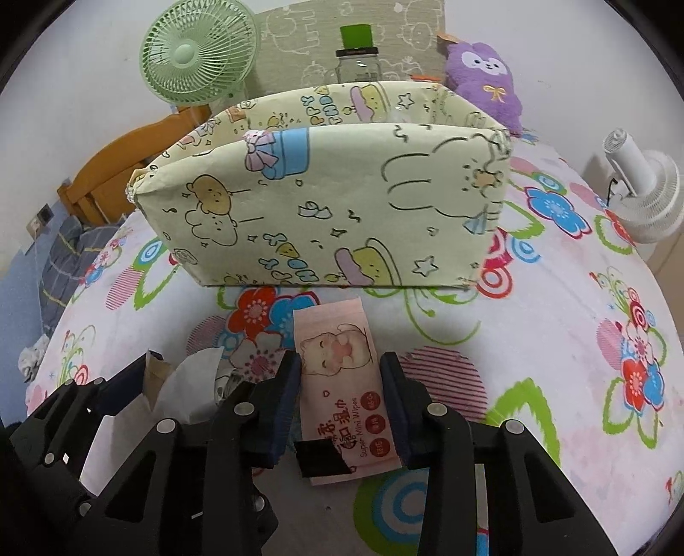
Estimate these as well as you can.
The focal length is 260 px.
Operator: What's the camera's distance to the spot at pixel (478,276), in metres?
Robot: 0.134
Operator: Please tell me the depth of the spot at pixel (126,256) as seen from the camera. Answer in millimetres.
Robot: 239
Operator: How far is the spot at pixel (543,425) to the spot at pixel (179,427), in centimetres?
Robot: 15.8
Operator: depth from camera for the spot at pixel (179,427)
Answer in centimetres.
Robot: 6.5
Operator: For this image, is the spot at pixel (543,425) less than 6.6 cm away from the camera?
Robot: no
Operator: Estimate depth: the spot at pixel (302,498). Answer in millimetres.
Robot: 91
